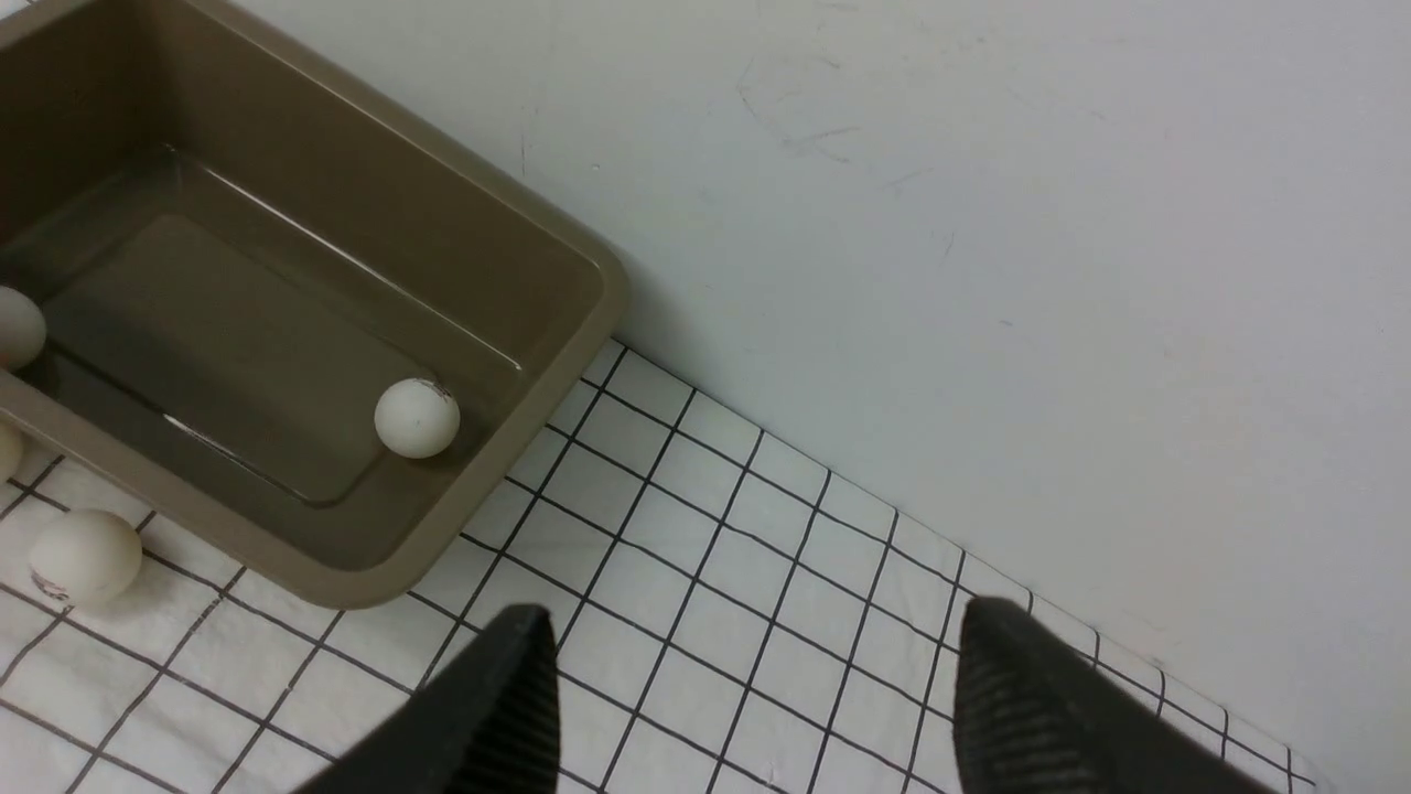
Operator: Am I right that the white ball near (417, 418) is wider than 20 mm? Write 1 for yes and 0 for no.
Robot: 1
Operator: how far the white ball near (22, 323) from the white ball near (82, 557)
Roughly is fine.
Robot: 117 mm
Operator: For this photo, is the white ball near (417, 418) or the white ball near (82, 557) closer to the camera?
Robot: the white ball near (82, 557)
